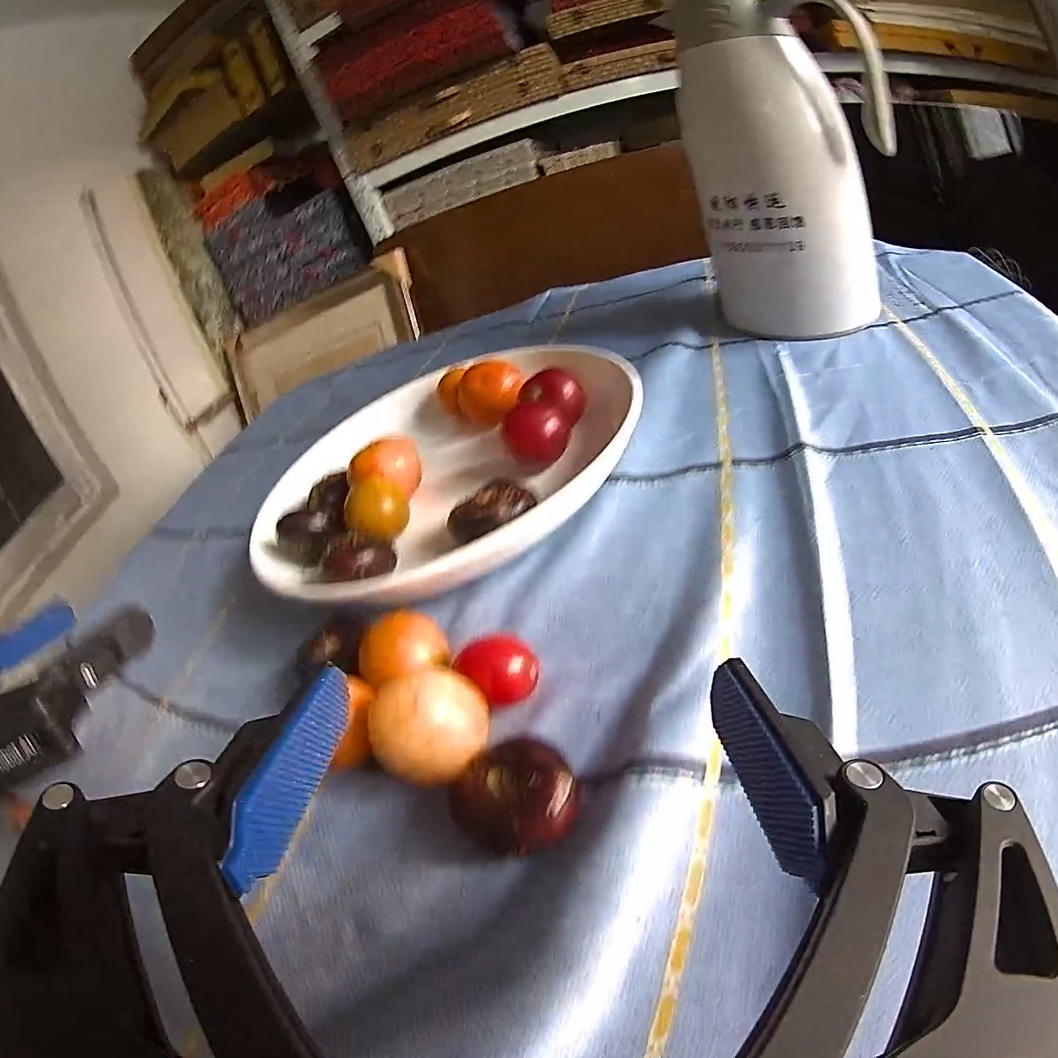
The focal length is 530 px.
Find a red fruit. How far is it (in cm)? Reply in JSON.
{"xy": [501, 667], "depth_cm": 18.3}
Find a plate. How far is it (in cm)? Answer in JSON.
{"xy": [463, 457], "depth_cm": 35.1}
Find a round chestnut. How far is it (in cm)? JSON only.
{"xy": [516, 795], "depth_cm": 14.4}
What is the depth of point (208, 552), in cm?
40.3
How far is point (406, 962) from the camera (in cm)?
12.1
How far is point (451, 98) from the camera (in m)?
0.892
